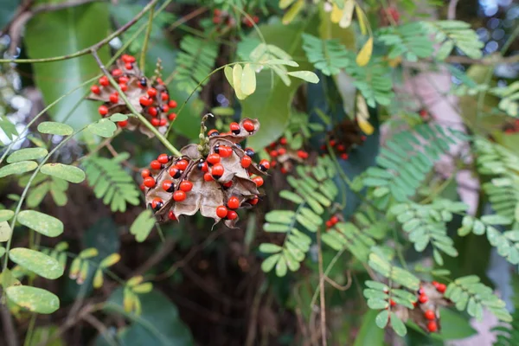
Does the open seed pod at (206, 178) measure wider than 12 cm across? Answer yes or no.
no
What gripper opening do I need for the green leaf at (36, 262) in cm? Use a full sentence.
From the image, the width of the green leaf at (36, 262) is estimated at 1 cm.
What's the distance to the open seed pod at (206, 178) from the camera position in cm? Use a full sentence.
The distance from the camera to the open seed pod at (206, 178) is 26 cm.
